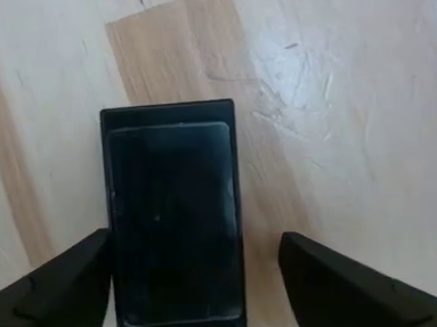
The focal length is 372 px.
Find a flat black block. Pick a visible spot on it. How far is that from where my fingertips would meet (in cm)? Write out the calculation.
Where the fingertips would meet: pixel (200, 246), depth ≈ 10.9 cm
Flat black block: pixel (175, 217), depth ≈ 8.3 cm
Ahead = object depth - fingertip depth = 8.3 - 10.9 = -2.6 cm
Right of the fingertips ≈ -0.8 cm
Down from the fingertips ≈ -1.1 cm
Distance = √(ahead² + right² + down²) = √((-2.6)² + (-0.8)² + (-1.1)²) = 2.9 cm
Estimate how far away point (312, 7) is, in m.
0.101
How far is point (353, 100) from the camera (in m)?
0.103
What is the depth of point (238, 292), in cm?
8.4
